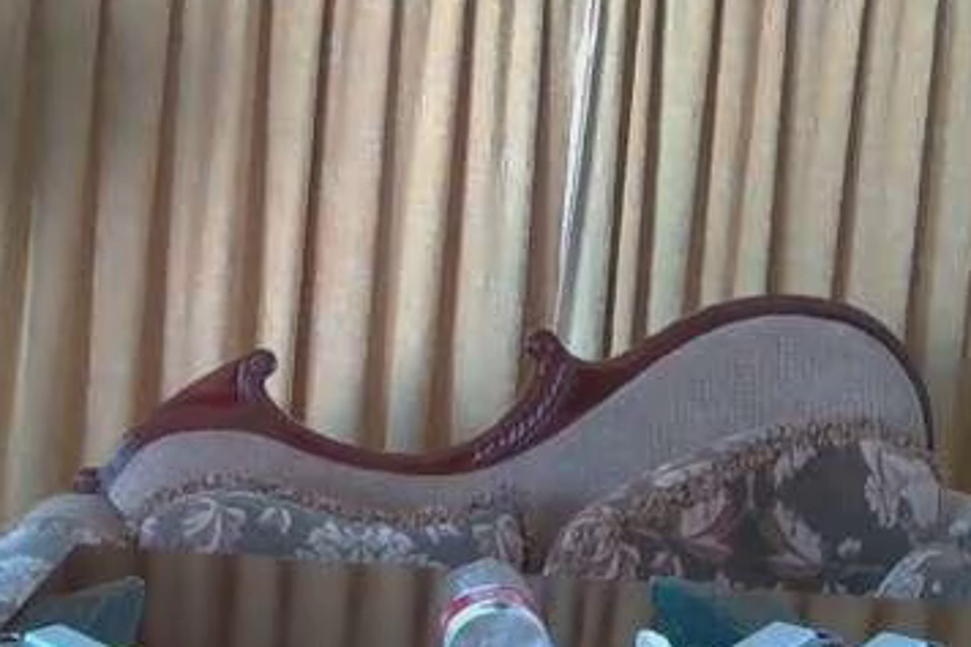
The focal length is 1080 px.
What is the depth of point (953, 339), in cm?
272.5
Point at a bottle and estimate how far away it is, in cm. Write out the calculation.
Position in the image: (495, 634)
Opposite edges: (443, 625), (544, 625)
Span in the image = 544 − 443 = 101 px
Real span ≈ 6.2 cm
Distance from the camera = focal length × real span / span in the image = 1080 × 6.2 / 101 = 66.3 cm
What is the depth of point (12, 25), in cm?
256.8
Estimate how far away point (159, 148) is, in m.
2.609
